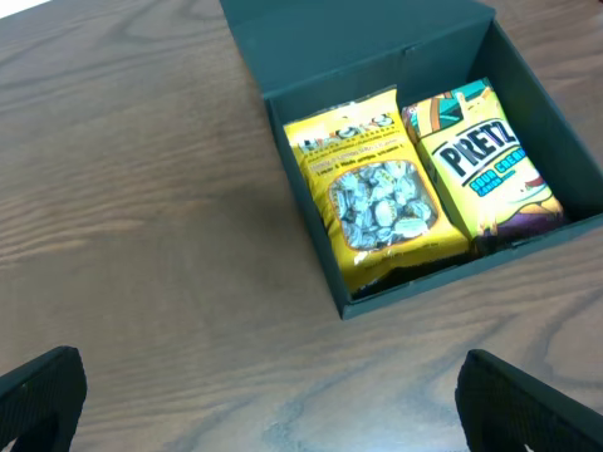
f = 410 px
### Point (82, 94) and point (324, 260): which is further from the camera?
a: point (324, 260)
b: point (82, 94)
b

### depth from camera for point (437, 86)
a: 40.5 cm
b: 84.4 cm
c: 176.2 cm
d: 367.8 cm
a

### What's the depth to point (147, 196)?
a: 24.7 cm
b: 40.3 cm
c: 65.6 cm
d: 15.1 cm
b

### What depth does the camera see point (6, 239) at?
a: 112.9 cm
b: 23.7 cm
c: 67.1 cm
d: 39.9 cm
d

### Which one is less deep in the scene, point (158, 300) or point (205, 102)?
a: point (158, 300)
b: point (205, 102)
a

